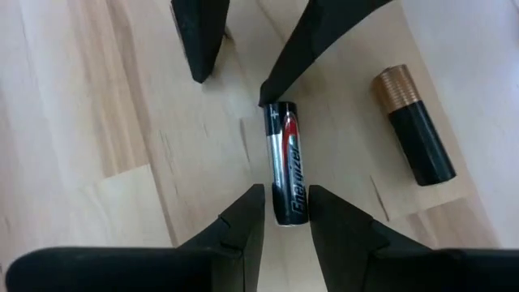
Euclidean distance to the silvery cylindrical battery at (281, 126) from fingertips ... 2.9 cm
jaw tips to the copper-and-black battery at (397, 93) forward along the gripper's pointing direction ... 1.0 cm
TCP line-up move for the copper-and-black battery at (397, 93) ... Right by 4.4 cm and up by 4.0 cm
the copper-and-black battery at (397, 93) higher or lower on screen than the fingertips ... Higher
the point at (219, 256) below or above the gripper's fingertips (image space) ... Below
